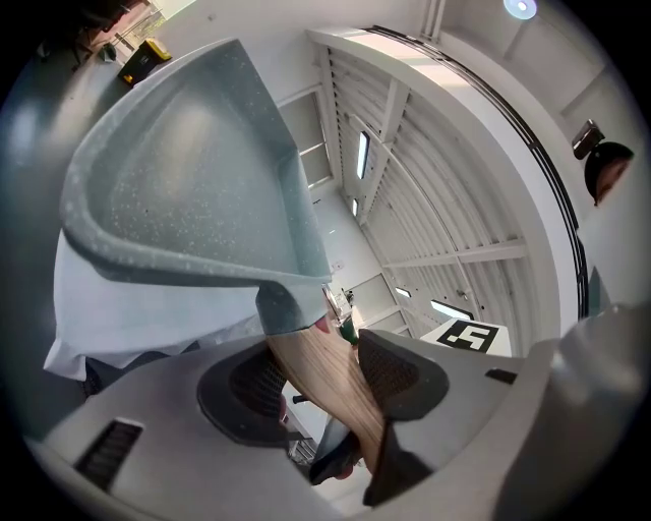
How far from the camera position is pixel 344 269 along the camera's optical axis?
5829 mm

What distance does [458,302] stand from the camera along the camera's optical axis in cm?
217.4

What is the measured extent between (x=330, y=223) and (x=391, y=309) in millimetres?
4102

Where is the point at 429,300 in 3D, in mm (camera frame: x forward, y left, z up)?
(3311, -2648, -1053)

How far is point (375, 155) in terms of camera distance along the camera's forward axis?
2515 millimetres

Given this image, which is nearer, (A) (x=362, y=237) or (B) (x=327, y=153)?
(B) (x=327, y=153)

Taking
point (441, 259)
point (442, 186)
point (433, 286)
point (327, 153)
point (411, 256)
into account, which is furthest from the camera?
point (327, 153)

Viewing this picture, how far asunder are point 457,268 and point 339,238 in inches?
169.89

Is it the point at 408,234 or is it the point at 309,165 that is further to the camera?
the point at 309,165

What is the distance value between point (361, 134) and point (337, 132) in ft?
6.891

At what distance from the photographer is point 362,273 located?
18.763 ft

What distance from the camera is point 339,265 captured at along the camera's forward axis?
5.859 metres

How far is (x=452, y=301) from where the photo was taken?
2.357 m

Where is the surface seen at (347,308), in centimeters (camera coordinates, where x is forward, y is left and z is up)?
(564.5, -91.3, -191.9)

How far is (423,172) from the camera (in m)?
1.694

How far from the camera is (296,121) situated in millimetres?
2749

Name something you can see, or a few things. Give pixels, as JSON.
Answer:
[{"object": "pan", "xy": [184, 205]}, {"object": "wooden handle", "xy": [331, 382]}]

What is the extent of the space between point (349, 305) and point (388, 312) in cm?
152.4
